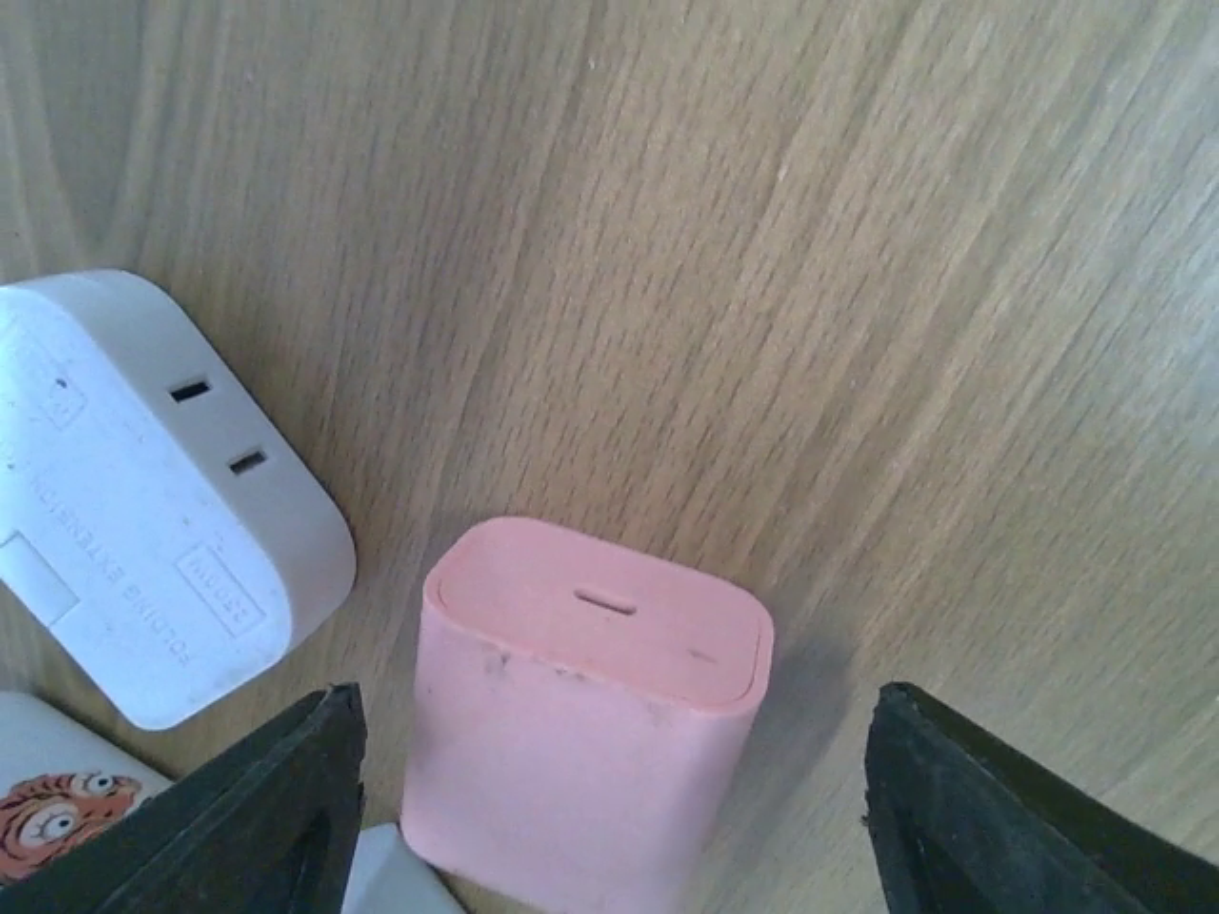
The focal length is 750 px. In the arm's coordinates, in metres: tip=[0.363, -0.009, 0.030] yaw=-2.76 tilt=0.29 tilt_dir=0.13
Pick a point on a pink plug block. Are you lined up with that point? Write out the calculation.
Pink plug block: at (591, 695)
Spot straight below the gripper: (612, 732)
Gap right in the picture ~ -0.001 m
Gap up in the picture ~ 0.012 m
Picture right, in the arm's axes = (cos(yaw), sin(yaw)) = (cos(-2.76), sin(-2.76)) = (-0.928, -0.372)
Picture up, in the arm's axes = (-sin(yaw), cos(yaw)) = (0.372, -0.928)
Move = gap right * picture right + gap up * picture up = -0.001 * (-0.928, -0.372) + 0.012 * (0.372, -0.928) = (0.005, -0.011) m
New position = tip + move = (0.363, -0.009) + (0.005, -0.011) = (0.368, -0.020) m
Length of the move = sqrt(0.005**2 + (-0.011)**2) = 0.012 m
Lined up (within 0.02 m)? 0.012 < 0.02, so yes
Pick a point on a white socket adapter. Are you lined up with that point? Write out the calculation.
White socket adapter: at (153, 496)
Spot straight below the gripper: (612, 732)
Gap right in the picture ~ -0.066 m
Gap up in the picture ~ 0.026 m
Picture right, in the arm's axes = (cos(yaw), sin(yaw)) = (cos(-2.76), sin(-2.76)) = (-0.928, -0.372)
Picture up, in the arm's axes = (-sin(yaw), cos(yaw)) = (0.372, -0.928)
Move = gap right * picture right + gap up * picture up = -0.066 * (-0.928, -0.372) + 0.026 * (0.372, -0.928) = (0.071, 0.000) m
New position = tip + move = (0.363, -0.009) + (0.071, 0.000) = (0.434, -0.009) m
Length of the move = sqrt(0.071**2 + 0.000**2) = 0.071 m
Lined up (within 0.02 m)? 0.071 >= 0.02, so no
